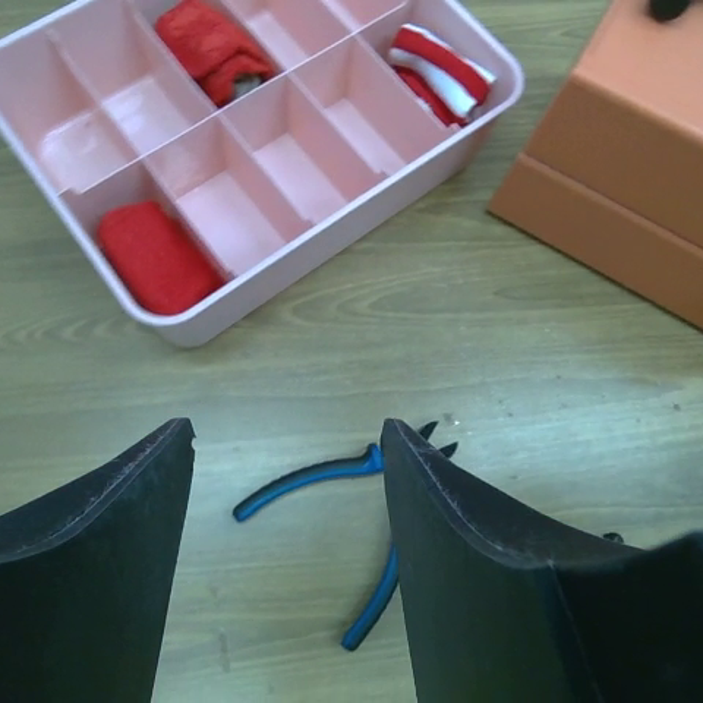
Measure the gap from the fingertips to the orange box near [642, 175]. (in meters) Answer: Around 0.311 m, I'd say.
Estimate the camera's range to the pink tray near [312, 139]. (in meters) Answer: That's 0.429 m.
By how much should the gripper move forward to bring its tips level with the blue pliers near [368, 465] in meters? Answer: I'd say 0.105 m.
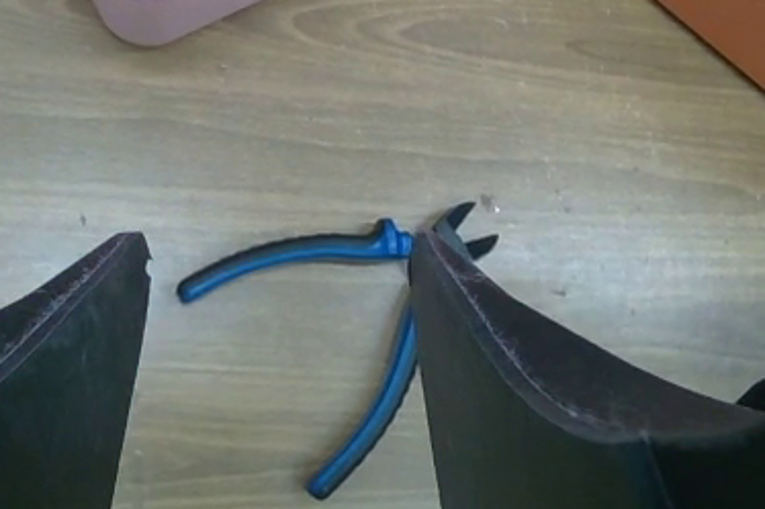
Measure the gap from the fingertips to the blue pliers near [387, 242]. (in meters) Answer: Around 0.227 m, I'd say.
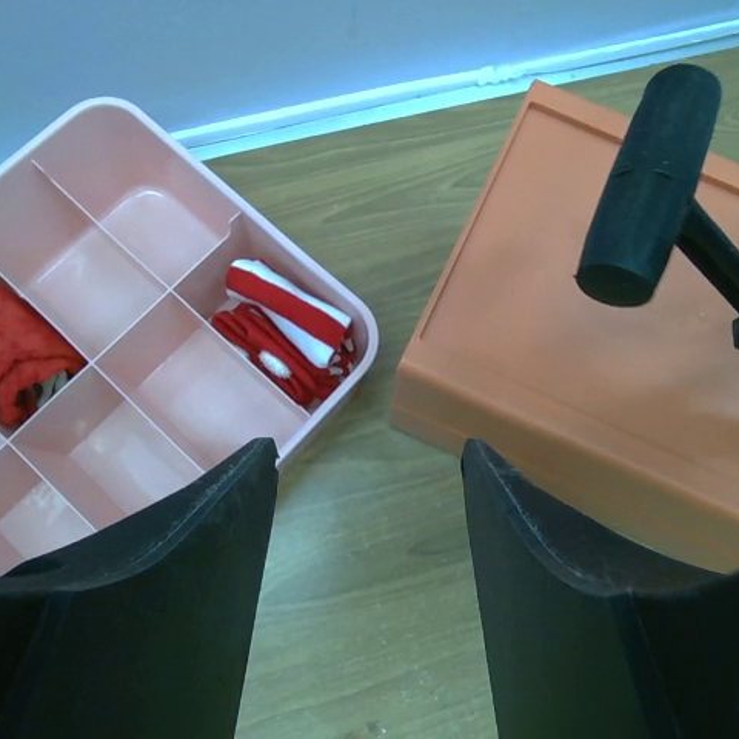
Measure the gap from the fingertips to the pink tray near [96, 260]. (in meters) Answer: Around 0.347 m, I'd say.
